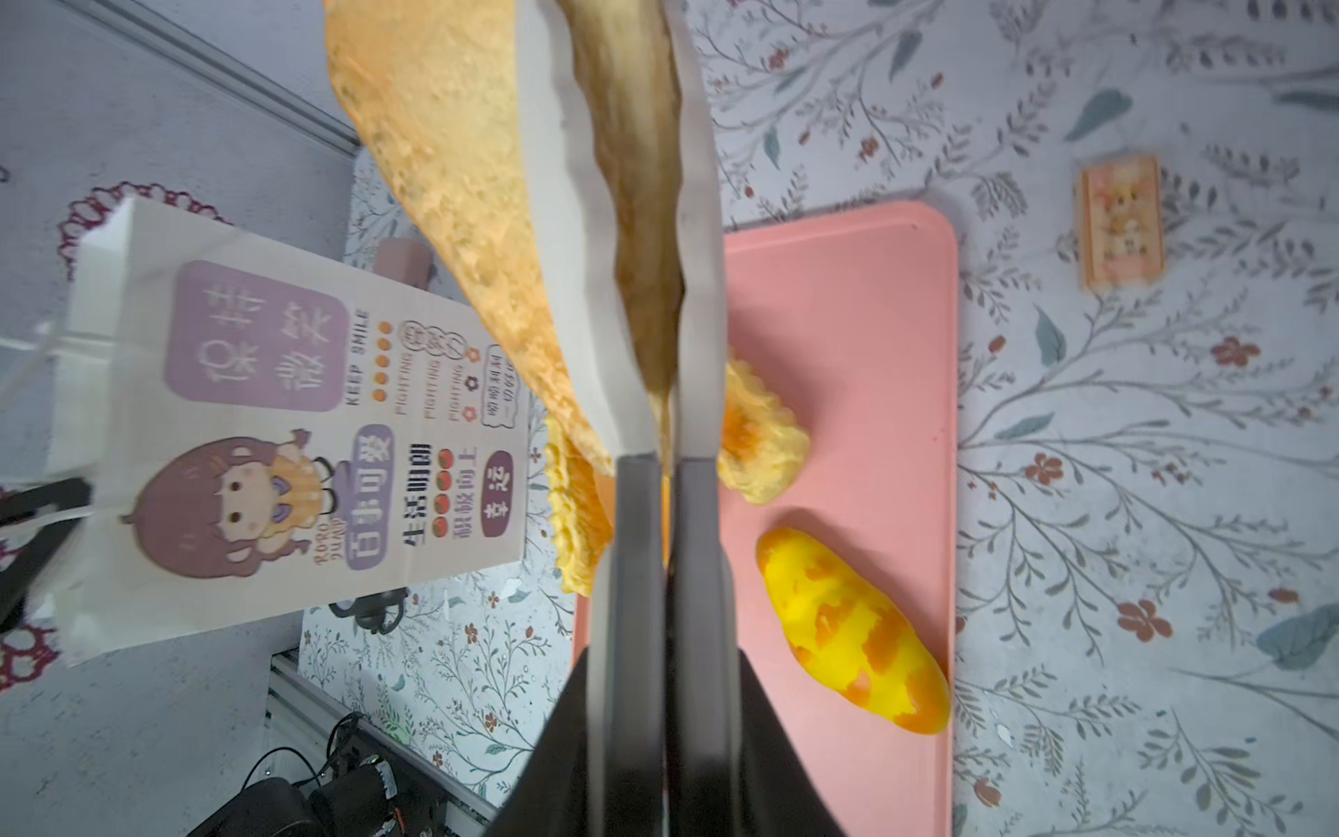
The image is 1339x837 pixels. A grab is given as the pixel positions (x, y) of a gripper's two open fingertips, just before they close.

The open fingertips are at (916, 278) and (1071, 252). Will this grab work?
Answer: No

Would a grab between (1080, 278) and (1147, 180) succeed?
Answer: No

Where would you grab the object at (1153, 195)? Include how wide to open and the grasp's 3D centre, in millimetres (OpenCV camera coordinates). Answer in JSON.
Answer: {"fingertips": [[1049, 239], [1183, 220]], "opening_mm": 52, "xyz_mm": [235, -87, 245]}

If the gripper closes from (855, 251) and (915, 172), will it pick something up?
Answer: Yes

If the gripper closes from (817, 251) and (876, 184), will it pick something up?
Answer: No

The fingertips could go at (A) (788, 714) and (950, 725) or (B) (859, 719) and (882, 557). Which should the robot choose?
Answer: B

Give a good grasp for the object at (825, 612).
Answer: [[779, 632], [920, 598]]

